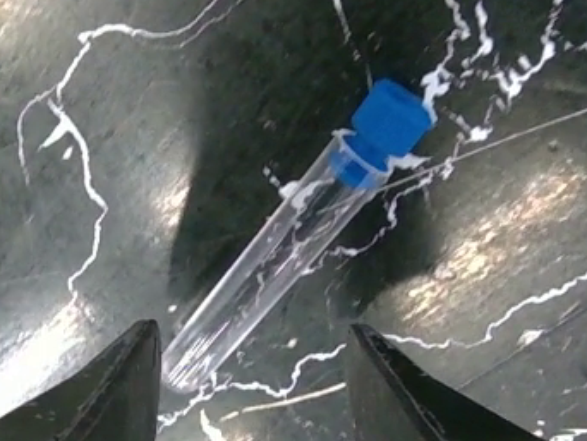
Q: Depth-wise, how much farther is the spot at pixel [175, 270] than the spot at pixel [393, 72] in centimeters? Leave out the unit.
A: 2.5
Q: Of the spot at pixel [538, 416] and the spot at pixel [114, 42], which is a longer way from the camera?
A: spot at pixel [538, 416]
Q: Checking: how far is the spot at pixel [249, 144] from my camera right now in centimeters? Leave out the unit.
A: 13.9
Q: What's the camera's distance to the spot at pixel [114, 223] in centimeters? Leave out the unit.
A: 15.1
